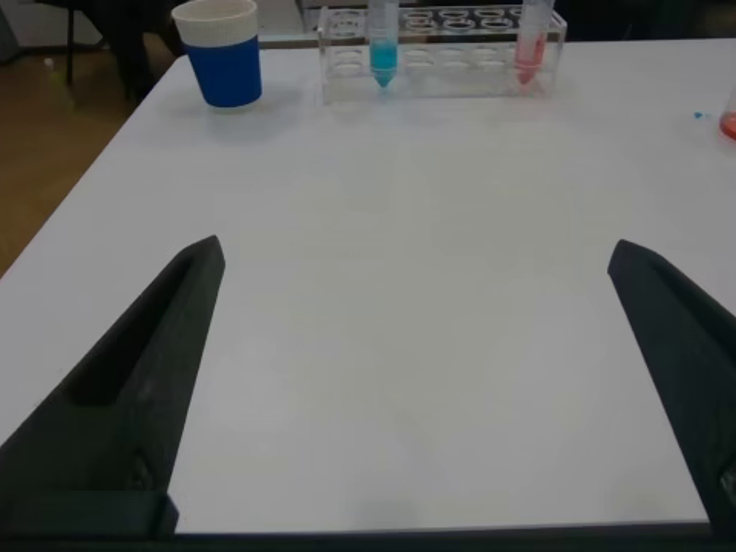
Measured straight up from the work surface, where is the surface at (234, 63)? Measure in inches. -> about 2.0 inches
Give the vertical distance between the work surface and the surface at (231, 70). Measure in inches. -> about 1.7 inches
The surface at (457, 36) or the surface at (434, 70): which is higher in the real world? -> the surface at (457, 36)
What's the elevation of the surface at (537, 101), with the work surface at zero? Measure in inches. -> about 0.0 inches
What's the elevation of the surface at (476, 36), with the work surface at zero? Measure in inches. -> about 1.9 inches
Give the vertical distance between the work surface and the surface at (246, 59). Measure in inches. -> about 2.0 inches
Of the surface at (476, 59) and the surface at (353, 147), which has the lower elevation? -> the surface at (353, 147)
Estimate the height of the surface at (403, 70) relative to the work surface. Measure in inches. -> about 1.1 inches
